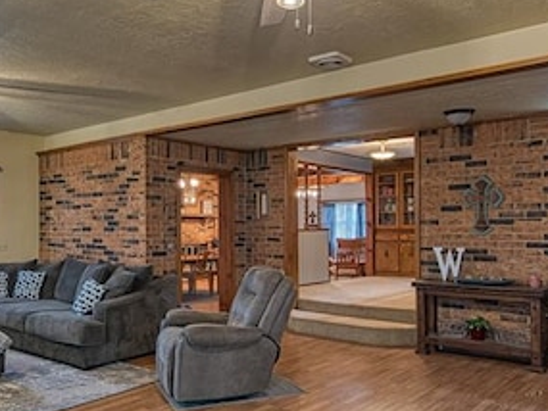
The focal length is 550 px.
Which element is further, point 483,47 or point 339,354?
point 339,354

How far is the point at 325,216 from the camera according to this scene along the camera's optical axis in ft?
40.7

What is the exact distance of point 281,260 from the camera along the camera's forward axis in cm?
755

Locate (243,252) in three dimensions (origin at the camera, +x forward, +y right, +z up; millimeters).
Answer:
(7890, -461, -682)

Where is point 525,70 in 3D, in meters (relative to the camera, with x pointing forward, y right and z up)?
(3.83, 1.67, 0.90)

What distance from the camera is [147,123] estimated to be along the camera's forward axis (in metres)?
6.30

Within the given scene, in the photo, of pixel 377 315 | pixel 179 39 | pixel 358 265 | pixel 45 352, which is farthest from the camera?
pixel 358 265

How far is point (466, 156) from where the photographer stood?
6.07m

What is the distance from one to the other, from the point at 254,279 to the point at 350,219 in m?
7.75

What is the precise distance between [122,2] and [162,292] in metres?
3.27

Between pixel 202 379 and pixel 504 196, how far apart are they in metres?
3.66

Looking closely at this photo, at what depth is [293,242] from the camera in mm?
7584

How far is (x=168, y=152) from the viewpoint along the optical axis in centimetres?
673

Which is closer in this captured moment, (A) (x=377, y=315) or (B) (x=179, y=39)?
(B) (x=179, y=39)

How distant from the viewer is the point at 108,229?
6.90m

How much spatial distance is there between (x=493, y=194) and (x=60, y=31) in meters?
4.44

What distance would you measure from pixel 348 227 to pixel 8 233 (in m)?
7.02

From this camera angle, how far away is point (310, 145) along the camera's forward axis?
764 cm

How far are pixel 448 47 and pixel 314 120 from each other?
6.50ft

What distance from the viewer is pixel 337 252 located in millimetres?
11147

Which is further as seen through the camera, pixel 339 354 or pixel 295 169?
pixel 295 169

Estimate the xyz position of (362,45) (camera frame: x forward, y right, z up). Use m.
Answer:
(3.97, 0.61, 1.13)

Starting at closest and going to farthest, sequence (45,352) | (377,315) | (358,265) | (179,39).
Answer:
(179,39)
(45,352)
(377,315)
(358,265)
